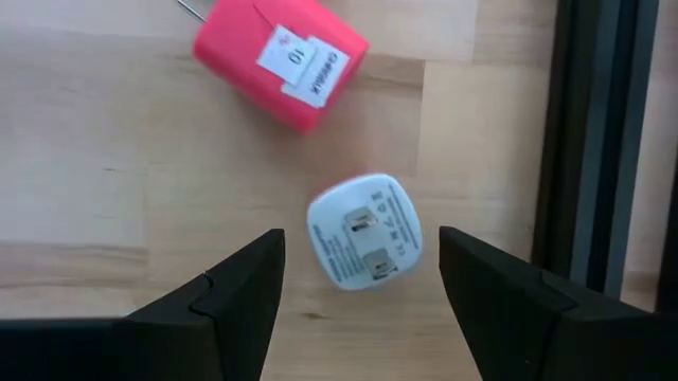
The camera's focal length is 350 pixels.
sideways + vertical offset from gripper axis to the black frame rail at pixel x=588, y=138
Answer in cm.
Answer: Aligning the claw with the black frame rail at pixel x=588, y=138 in the gripper's frame takes 7.3 cm right and 3.1 cm up.
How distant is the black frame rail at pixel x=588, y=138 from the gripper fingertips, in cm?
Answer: About 8.1 cm.
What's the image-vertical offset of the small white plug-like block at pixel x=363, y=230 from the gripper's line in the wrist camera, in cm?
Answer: Just 1.1 cm up.
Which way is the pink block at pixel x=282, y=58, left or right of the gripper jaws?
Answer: Looks like left.
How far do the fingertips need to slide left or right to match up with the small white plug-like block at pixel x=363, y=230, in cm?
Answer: Roughly 0.3 cm left for the small white plug-like block at pixel x=363, y=230.
